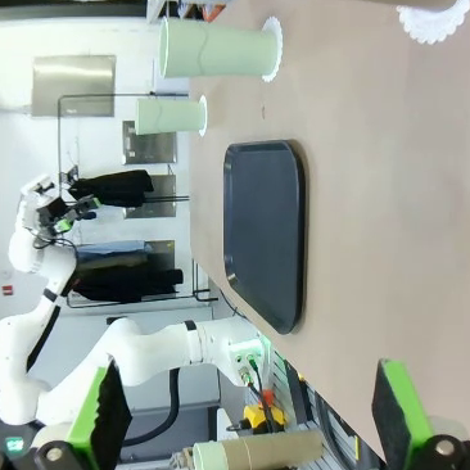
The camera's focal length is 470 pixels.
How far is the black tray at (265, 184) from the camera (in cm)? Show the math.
Actual size ≈ 26.2 cm
Opposite edges: (264, 143), (264, 317)
Size in pixels = 317 - 143 = 174 px
Distance = focal length × actual size / size in pixels = 470 × 26.2 / 174 = 70.8 cm
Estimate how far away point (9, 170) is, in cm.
403.2
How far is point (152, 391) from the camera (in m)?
4.831
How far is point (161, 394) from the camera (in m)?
4.867
